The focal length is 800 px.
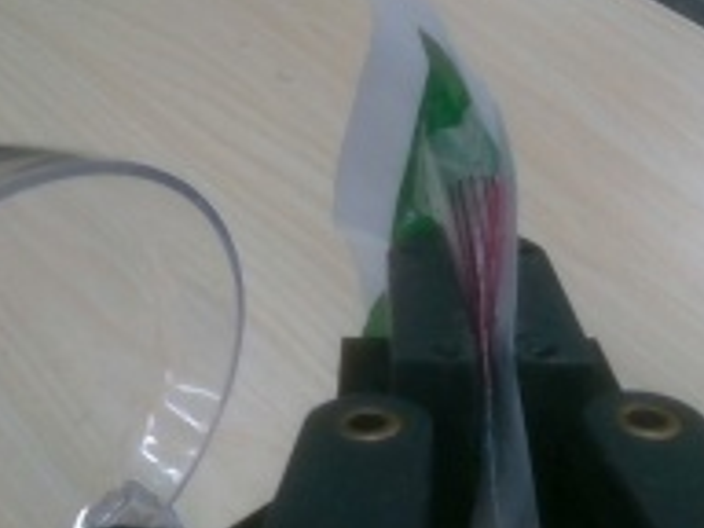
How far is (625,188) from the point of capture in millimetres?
348

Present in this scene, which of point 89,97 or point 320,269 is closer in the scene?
point 320,269

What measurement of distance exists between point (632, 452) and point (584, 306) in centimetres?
25.3

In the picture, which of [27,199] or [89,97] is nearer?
[27,199]

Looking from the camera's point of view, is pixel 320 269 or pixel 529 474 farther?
pixel 320 269

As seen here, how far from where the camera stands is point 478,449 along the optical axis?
0.082m

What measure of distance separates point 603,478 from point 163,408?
0.230 meters

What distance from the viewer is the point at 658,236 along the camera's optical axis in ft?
1.091

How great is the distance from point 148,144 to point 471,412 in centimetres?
29.4

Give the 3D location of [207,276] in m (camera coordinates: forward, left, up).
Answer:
(0.310, 0.055, -0.005)

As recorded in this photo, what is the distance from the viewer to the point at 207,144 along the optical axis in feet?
1.149

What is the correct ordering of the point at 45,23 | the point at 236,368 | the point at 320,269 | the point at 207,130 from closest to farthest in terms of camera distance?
the point at 236,368 < the point at 320,269 < the point at 207,130 < the point at 45,23

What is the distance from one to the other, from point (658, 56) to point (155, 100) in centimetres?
25.5

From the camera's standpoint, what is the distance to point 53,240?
0.316m

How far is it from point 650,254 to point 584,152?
6.0cm

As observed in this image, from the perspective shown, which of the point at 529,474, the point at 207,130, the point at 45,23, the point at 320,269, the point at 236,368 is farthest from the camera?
the point at 45,23

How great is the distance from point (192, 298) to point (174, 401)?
0.042m

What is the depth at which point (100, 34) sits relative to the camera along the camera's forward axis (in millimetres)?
390

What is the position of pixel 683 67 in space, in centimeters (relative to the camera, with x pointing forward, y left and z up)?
(40.2, -17.2, 10.2)

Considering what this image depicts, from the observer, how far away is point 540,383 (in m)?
0.080

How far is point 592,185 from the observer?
34.8 centimetres

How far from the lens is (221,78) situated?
1.235ft

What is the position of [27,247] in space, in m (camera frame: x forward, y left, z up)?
(0.313, 0.125, 0.007)
